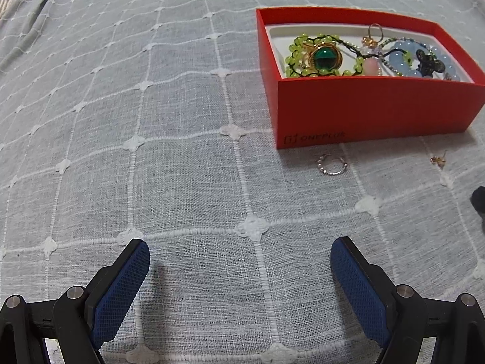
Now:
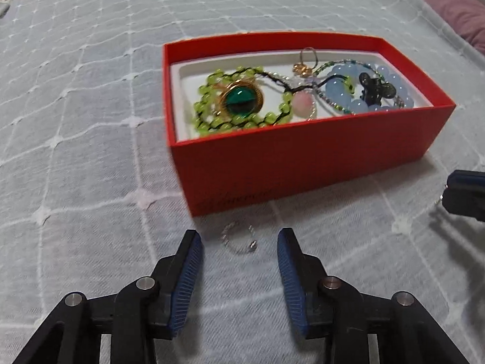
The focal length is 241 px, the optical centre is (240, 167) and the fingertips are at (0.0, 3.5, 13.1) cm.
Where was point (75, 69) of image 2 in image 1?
[155, 28]
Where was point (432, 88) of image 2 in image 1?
[476, 70]
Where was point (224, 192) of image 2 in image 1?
[309, 128]
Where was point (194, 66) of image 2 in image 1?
[282, 29]
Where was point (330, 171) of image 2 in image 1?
[391, 124]
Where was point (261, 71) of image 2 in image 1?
[338, 39]
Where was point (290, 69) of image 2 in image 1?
[359, 40]
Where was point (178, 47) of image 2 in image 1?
[268, 12]
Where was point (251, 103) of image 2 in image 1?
[333, 61]
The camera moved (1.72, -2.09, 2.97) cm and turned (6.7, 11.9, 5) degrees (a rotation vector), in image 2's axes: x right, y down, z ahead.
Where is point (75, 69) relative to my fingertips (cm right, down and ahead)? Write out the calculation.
Same point in image 1: (155, 28)
Lens distortion: too large to triangulate
Estimated depth ≈ 21.0 cm
Right of the camera ≈ -18.7 cm
Down from the camera ≈ -11.0 cm
Offset = (right, down, depth) − fingertips = (-18.7, -11.0, 21.0) − (0.0, 3.5, 13.1) = (-18.7, -14.5, 7.9) cm
Between the fingers? no
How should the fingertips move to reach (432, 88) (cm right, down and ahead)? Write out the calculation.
Same point in image 1: (476, 70)
Lens distortion: too large to triangulate
Estimated depth ≈ 12.3 cm
Right of the camera ≈ 13.5 cm
Down from the camera ≈ -5.6 cm
Offset = (right, down, depth) − fingertips = (13.5, -5.6, 12.3) − (0.0, 3.5, 13.1) = (13.5, -9.1, -0.8) cm
Between the fingers? no
